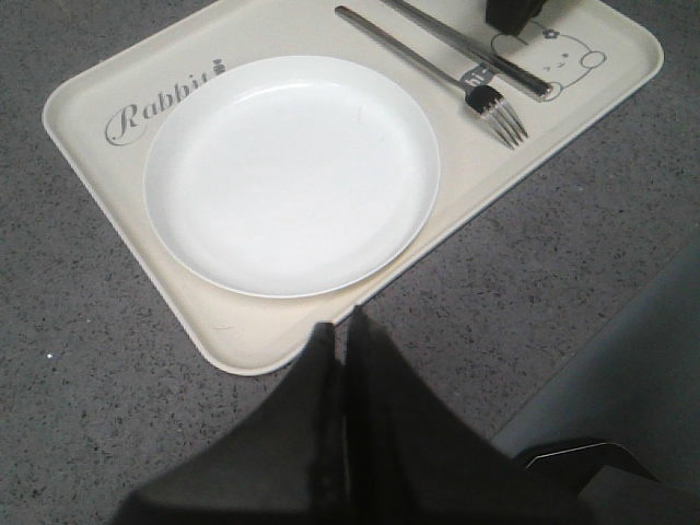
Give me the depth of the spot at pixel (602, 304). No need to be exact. 31 cm.
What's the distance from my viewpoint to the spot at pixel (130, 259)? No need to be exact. 33 cm.
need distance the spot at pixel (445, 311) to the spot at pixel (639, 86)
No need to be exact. 22 cm.
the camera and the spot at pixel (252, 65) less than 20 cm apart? No.
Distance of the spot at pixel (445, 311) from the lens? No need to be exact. 31 cm.
